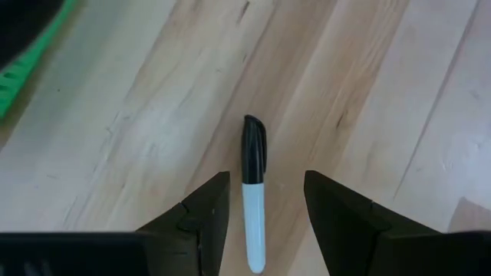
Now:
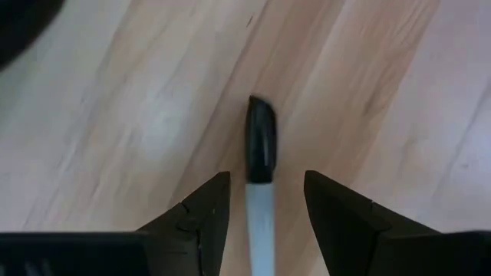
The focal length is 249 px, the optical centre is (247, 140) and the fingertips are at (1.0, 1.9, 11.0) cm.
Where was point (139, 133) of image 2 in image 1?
[157, 145]
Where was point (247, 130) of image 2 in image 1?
[243, 142]
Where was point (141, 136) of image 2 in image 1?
[159, 147]
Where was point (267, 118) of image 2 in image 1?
[258, 133]
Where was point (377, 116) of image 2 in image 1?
[345, 131]
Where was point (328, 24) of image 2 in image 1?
[305, 60]
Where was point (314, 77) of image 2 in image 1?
[295, 101]
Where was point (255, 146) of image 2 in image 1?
[249, 155]
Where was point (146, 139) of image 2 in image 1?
[162, 150]
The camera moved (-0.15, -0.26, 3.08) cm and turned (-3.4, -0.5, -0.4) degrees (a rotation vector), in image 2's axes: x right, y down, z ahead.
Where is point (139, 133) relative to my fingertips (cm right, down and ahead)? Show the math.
Same point in image 1: (157, 145)
Lens distortion: small
Without the rotation = (157, 145) rotated by (3.4, 0.5, 0.4) degrees = (159, 130)
Parallax in x = 159 - 139 = 20 px
Pixels from centre = 159 - 247 = -88 px
Depth = (focal length * move right - pixels from centre * move ahead) / parallax = (249 * (-0.15) - (-88) * 3.08) / 20 = (-37.35 - (-271.04)) / 20 = 233.69 / 20 = 11.7 cm
Right of the camera = (x - centre x) * depth / focal length = (139 - 247) * 11.7 / 249 = -5.1 cm
Down from the camera = (y - centre y) * depth / focal length = (133 - 140) * 11.7 / 249 = -0.3 cm
From the fingertips = (right, down, depth) - fingertips = (-5.1, -0.3, 11.7) - (1.0, 1.9, 11.0) = (-6.1, -2.2, 0.7) cm
Between the fingers? no
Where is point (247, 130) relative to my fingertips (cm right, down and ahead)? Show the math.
Same point in image 1: (243, 142)
Lens distortion: small
Without the rotation = (243, 142) rotated by (3.4, 0.5, 0.4) degrees = (245, 127)
Parallax in y = 127 - 130 = -3 px, too small to triangulate
Estimated depth ≈ 11.0 cm
Right of the camera = (x - centre x) * depth / focal length = (247 - 247) * 11.0 / 249 = 0.0 cm
Down from the camera = (y - centre y) * depth / focal length = (130 - 140) * 11.0 / 249 = -0.4 cm
From the fingertips = (right, down, depth) - fingertips = (0.0, -0.4, 11.0) - (1.0, 1.9, 11.0) = (-1.0, -2.3, 0.0) cm
Between the fingers? no
